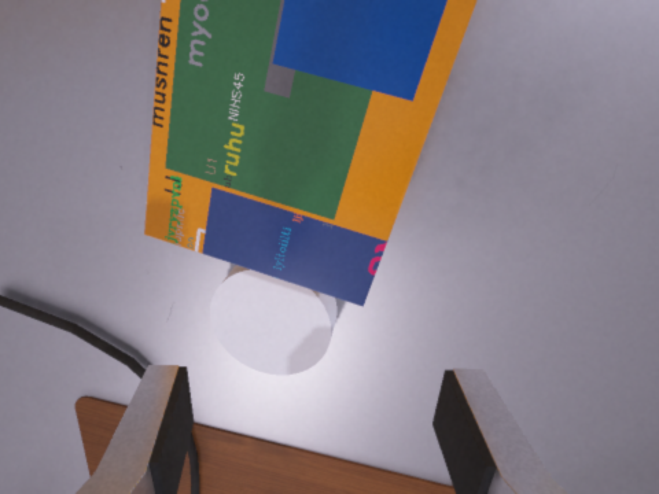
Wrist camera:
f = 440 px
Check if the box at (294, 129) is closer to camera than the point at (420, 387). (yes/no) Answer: yes
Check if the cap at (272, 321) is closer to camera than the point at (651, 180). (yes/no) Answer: no
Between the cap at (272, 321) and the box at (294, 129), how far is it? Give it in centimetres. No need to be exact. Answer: Best guess: 10 cm.
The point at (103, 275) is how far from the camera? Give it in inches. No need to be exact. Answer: Approximately 9 in.
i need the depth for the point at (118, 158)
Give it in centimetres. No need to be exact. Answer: The depth is 20 cm.
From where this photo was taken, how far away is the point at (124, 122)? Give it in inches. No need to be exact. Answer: Close to 7 in.
